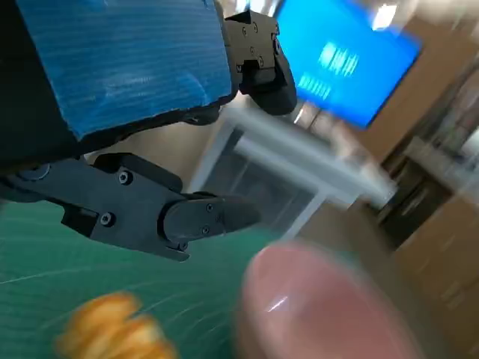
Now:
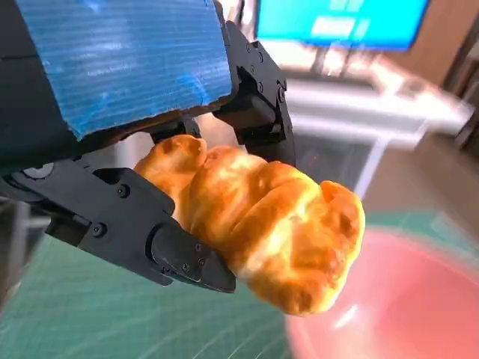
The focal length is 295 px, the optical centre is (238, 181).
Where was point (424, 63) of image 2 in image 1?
[371, 142]
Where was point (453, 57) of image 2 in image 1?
[393, 145]
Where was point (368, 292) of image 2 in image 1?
[293, 292]
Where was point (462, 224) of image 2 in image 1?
[364, 285]
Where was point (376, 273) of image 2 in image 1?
[302, 279]
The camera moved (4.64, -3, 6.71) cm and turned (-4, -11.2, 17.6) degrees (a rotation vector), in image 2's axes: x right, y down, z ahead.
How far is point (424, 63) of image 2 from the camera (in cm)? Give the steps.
Match in image 1: (371, 142)
Lens distortion: small
With the camera's turn undone = (371, 142) rotated by (4, 11.2, -17.6) degrees = (426, 62)
Disparity in x = 426 − 424 = 2 px, too small to triangulate
Estimated depth ≈ 252.9 cm
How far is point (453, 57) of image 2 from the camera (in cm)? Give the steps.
Match in image 1: (393, 145)
Lens distortion: small
With the camera's turn undone = (393, 145) rotated by (4, 11.2, -17.6) degrees = (453, 56)
Disparity in y = 56 − 57 = -1 px, too small to triangulate
Estimated depth ≈ 243.9 cm
